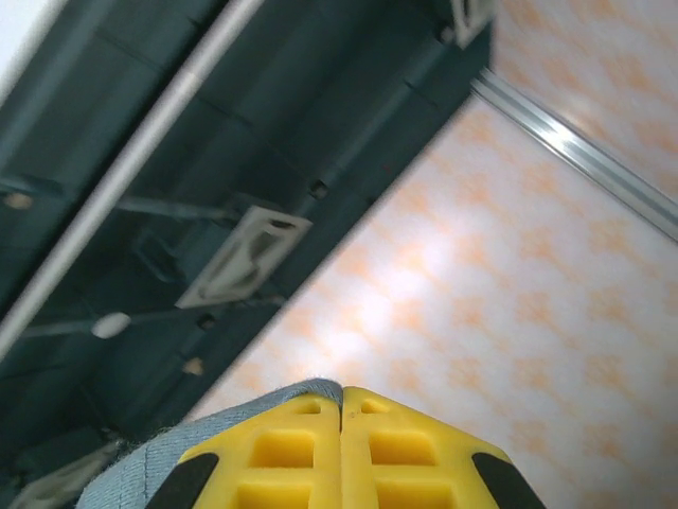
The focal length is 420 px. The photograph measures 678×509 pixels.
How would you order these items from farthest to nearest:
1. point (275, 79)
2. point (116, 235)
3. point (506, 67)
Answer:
point (275, 79), point (116, 235), point (506, 67)

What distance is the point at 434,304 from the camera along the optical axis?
0.649 m

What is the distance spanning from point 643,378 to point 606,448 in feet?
0.359

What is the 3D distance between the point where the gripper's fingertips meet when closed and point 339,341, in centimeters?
61.3

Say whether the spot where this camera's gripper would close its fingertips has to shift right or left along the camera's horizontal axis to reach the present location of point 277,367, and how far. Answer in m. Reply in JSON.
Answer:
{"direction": "left", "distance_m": 0.117}

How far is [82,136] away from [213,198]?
1.448m

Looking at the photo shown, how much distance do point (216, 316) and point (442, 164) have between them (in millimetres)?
3218

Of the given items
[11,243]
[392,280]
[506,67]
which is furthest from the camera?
[11,243]

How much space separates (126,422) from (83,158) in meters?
2.754

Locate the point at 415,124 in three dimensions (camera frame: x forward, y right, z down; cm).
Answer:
(334.1, 58.6, -102.1)

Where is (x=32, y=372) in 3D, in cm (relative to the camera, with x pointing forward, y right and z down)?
(335.7, -254.7, 99.6)

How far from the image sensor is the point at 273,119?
3327mm

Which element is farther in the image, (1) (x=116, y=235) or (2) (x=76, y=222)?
(1) (x=116, y=235)

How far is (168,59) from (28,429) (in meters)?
3.842

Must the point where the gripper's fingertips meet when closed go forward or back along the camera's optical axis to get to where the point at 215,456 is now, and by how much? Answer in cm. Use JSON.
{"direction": "back", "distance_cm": 3.0}

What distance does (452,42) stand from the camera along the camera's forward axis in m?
3.165

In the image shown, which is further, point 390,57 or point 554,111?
point 390,57

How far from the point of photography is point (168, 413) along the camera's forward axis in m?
3.762

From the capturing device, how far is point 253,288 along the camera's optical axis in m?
3.529

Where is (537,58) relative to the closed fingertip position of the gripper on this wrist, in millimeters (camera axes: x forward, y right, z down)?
(395, 231, -264)

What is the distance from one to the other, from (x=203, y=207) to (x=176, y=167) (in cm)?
61.2

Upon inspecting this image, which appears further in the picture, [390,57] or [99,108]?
[390,57]

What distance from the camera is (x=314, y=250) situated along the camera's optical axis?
352.4 cm

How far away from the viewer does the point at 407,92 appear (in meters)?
3.360

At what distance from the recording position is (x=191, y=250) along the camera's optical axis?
9.220 ft

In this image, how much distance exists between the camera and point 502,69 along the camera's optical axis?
22.67 inches

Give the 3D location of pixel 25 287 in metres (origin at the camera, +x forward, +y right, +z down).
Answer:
(1.743, -1.350, 0.157)
